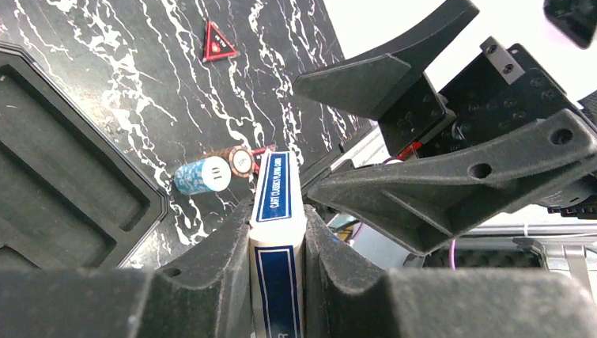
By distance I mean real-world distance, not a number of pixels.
Any idea how far pixel (24, 332) is from pixel (191, 74)? Answer: ~0.474 meters.
farther from camera: pixel (184, 204) than pixel (470, 76)? Return a boolean. Answer: True
I'm trying to tell which is farther from the camera, pixel (24, 332) or pixel (488, 69). Answer: Pixel (488, 69).
How far from the camera would you say pixel (231, 78) is? Answer: ~0.514 meters.
Pixel (141, 180) or pixel (191, 74): which one is farther away from the camera? Answer: Pixel (191, 74).
